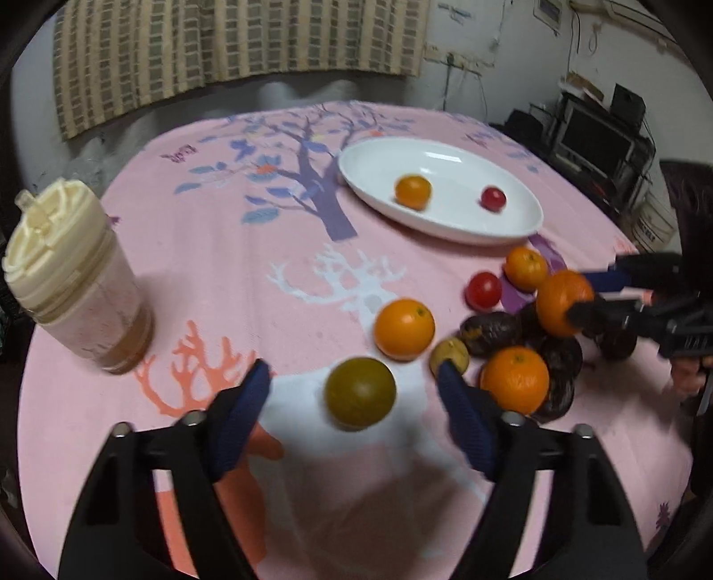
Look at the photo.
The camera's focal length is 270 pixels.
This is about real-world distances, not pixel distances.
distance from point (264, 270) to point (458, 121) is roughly 713 millimetres
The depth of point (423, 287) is 211 millimetres.
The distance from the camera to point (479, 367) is 169 millimetres.
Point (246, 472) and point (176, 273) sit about 167 millimetres from each other.
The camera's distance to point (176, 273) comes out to 198 millimetres.
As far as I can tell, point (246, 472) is 116 millimetres from the camera.
